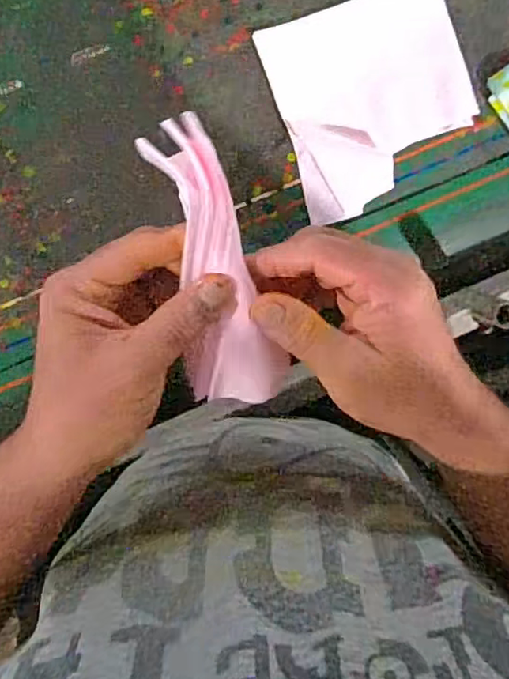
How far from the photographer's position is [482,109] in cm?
48.9

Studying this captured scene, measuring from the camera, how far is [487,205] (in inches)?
20.47

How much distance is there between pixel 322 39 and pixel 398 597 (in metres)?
0.406

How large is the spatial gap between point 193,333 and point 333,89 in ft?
0.952

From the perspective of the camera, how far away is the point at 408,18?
0.473 metres

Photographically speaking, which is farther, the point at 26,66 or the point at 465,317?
the point at 465,317

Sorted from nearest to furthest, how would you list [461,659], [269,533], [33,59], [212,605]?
[461,659] → [212,605] → [269,533] → [33,59]

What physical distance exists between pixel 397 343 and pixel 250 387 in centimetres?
8.5

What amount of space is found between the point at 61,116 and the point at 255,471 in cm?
30.9

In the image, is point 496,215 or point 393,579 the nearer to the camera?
point 393,579

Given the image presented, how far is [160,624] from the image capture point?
11.47 inches

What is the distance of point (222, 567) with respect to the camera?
322mm

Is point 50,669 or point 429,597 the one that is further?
point 429,597

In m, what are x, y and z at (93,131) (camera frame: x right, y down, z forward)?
(-0.131, -0.170, 0.449)

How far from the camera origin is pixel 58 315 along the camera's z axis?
0.292 m

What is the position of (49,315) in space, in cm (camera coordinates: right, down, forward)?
(-10.5, -1.3, 29.3)

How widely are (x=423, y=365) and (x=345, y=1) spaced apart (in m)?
0.340

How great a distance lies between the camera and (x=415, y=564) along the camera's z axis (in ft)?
1.069

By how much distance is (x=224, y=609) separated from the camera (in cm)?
29.7

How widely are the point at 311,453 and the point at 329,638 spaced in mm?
147

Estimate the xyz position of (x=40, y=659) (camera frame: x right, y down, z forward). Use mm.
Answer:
(-97, 142, 280)

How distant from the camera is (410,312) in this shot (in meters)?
0.298

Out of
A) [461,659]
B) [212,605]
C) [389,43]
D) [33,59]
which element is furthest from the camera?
[389,43]
